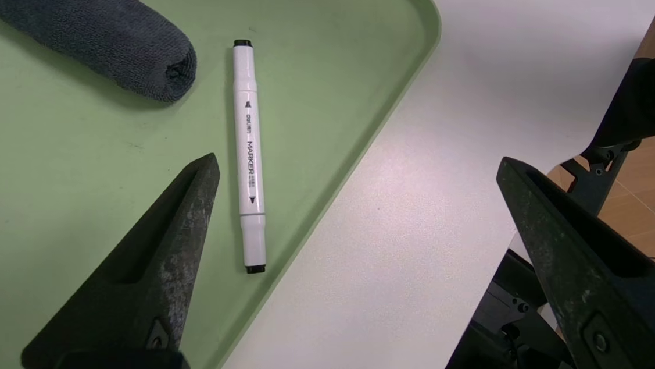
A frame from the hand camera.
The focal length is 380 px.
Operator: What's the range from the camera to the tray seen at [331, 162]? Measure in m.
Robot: 0.268 m
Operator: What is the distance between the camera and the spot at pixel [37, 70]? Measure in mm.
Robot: 230 mm
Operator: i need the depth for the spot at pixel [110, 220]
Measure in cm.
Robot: 23.1 cm
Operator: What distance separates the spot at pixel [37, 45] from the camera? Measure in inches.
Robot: 9.1 in
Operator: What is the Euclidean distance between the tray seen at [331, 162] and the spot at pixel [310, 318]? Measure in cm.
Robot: 10.8 cm
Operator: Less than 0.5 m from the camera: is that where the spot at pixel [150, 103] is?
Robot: Yes
